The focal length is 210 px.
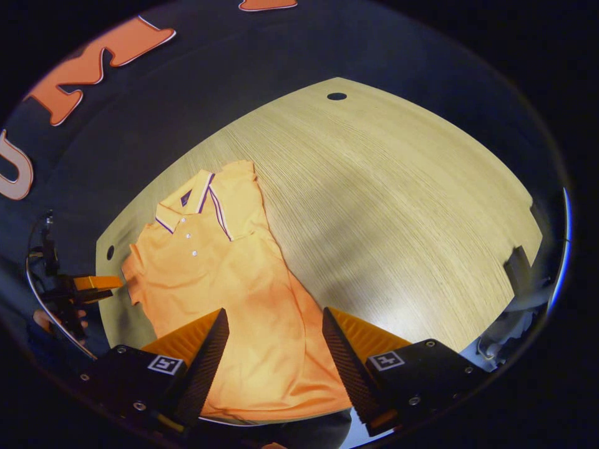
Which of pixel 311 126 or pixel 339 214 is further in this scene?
pixel 311 126

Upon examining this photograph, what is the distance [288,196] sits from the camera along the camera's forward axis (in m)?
0.322

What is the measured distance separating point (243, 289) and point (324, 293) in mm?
113

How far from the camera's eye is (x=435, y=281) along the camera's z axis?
20.9cm

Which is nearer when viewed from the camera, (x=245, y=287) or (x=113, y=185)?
(x=245, y=287)

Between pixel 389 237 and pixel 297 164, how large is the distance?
212mm

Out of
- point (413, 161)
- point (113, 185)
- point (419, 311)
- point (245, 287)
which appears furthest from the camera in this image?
point (113, 185)

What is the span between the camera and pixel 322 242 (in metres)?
0.273

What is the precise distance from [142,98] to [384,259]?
58.4cm

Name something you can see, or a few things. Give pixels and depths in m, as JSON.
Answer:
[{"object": "square black-and-white marker", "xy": [385, 360], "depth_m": 0.064}]

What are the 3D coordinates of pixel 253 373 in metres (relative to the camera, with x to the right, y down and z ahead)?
(-0.054, 0.237, 0.201)

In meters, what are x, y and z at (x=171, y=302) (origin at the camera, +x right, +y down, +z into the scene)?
(-0.219, 0.156, 0.272)

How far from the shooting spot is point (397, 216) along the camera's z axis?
0.261 m

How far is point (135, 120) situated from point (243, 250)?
0.441 meters

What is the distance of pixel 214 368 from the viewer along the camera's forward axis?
0.081 meters

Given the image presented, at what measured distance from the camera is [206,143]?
1.557ft

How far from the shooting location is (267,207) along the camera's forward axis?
1.054 feet

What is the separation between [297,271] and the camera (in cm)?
26.3
